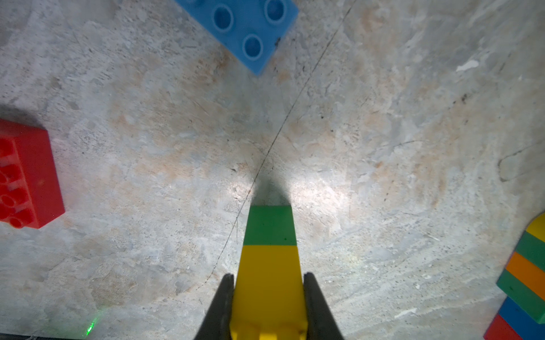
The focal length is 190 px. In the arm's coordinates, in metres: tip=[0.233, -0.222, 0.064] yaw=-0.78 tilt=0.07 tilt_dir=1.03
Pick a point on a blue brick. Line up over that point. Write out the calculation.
Blue brick: pixel (247, 29)
Spot straight below the gripper: (270, 213)
Error right in the image ≈ -0.010 m
Error up in the image ≈ 0.107 m
Image right, in the arm's axes = (cos(yaw), sin(yaw)) = (cos(-0.78), sin(-0.78)) = (0.711, -0.703)
Image up, in the arm's axes = (-sin(yaw), cos(yaw)) = (0.703, 0.711)
Move = error right × image right + error up × image up = -0.010 × (0.711, -0.703) + 0.107 × (0.703, 0.711) = (0.068, 0.083) m
New position = tip + move = (0.233, -0.222) + (0.068, 0.083) = (0.301, -0.139) m
Distance to move = √(0.068² + 0.083²) = 0.107 m
Lined up before the move (within 0.02 m)? 0.107 ≥ 0.02, so no
